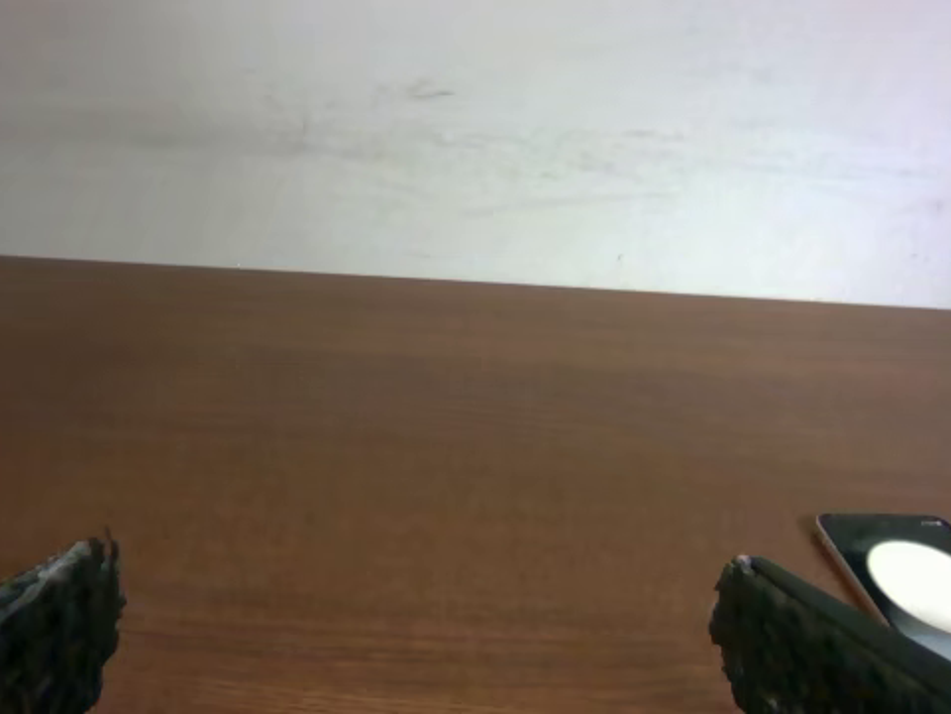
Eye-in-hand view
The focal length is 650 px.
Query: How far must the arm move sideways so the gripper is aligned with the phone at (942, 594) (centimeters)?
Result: 24.3 cm right.
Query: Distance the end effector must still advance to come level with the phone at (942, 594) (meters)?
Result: 0.152 m.
